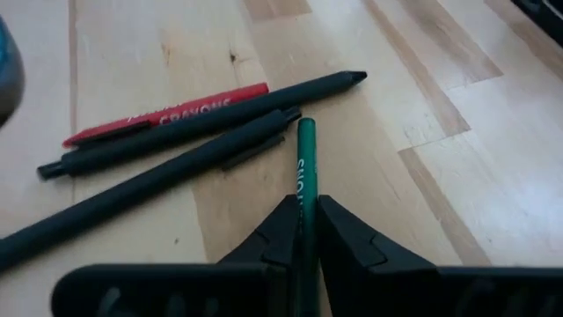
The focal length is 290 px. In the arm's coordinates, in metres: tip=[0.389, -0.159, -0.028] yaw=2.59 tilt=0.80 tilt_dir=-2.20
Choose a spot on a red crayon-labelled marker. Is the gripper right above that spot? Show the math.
Red crayon-labelled marker: at (163, 112)
Going straight down, the gripper lands at: (310, 211)
Error right in the picture ≈ -0.052 m
Error up in the picture ≈ 0.025 m
Picture right, in the arm's axes = (cos(yaw), sin(yaw)) = (cos(2.59), sin(2.59)) = (-0.852, 0.524)
Picture up, in the arm's axes = (-sin(yaw), cos(yaw)) = (-0.524, -0.852)
Move = error right × picture right + error up × picture up = -0.052 × (-0.852, 0.524) + 0.025 × (-0.524, -0.852) = (0.031, -0.049) m
New position = tip + move = (0.389, -0.159) + (0.031, -0.049) = (0.420, -0.208) m
Distance to move = √(0.031² + (-0.049)²) = 0.058 m
Lined up (within 0.02 m)? 0.058 ≥ 0.02, so no
